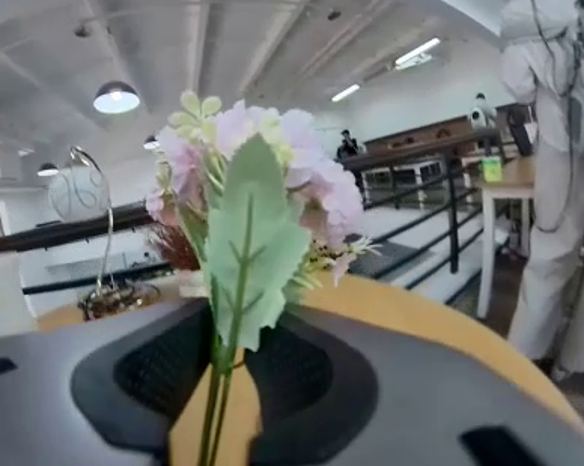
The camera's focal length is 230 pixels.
Tell me if the spot at <234, 26> is nearer to the camera than 5 metres. yes
closer to camera: the spot at <152, 23> or the spot at <334, 51>? the spot at <152, 23>
I want to know how far the spot at <410, 75> is from the camera. (in meters) 4.23 metres
What is the depth value of the spot at <232, 29>? (in meters) 2.83 metres
For the spot at <106, 38> and the spot at <130, 118>, which is farther from the camera? the spot at <130, 118>
